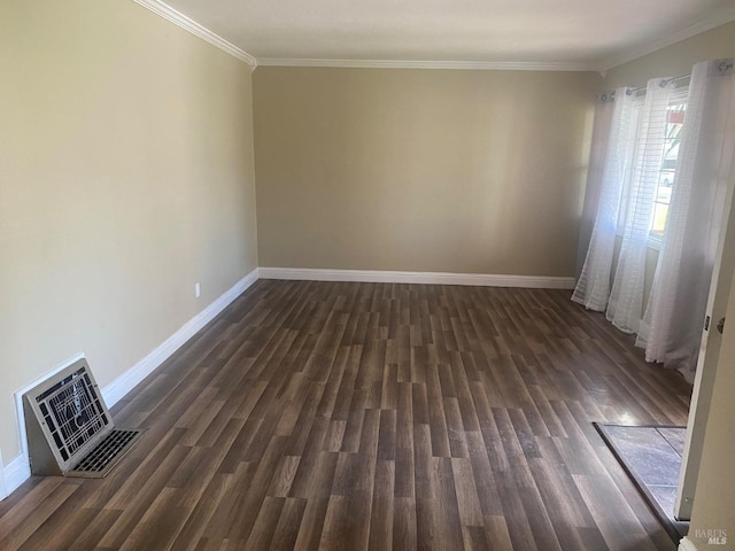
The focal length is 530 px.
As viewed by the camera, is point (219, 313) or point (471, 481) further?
point (219, 313)

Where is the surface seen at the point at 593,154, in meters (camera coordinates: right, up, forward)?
(2.28, 1.23, 5.39)

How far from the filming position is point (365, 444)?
9.14ft

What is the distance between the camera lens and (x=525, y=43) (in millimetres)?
4473

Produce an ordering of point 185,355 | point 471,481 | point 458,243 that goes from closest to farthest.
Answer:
point 471,481 < point 185,355 < point 458,243

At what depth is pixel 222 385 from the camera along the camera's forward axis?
347 centimetres

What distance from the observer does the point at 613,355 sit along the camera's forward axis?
409 centimetres

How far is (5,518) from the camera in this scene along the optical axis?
7.16 ft

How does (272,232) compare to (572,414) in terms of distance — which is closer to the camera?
(572,414)

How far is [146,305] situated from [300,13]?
7.28ft

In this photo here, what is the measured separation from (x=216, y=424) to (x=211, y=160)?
258 cm

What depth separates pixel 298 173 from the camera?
6.01 meters

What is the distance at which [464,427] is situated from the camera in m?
2.98

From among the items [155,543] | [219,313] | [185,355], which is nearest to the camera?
[155,543]

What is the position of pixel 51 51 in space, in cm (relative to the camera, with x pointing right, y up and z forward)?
(-148, 105, 249)

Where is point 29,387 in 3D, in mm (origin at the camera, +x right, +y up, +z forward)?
(-1563, -518, 2465)

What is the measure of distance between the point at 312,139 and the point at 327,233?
1.06 metres

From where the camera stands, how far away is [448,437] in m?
2.87

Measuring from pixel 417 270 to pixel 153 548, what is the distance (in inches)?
178

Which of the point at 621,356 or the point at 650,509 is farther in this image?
the point at 621,356

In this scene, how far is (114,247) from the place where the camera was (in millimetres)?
3148

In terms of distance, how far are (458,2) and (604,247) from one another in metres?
2.84

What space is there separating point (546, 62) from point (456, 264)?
231 cm
